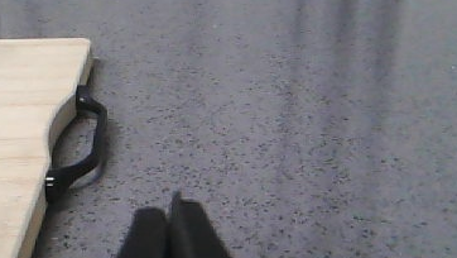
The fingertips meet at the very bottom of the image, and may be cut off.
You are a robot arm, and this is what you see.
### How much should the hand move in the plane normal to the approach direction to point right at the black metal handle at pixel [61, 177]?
Left: 5.1 centimeters, down: 7.3 centimeters

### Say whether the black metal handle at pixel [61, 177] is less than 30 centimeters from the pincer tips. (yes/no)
Yes

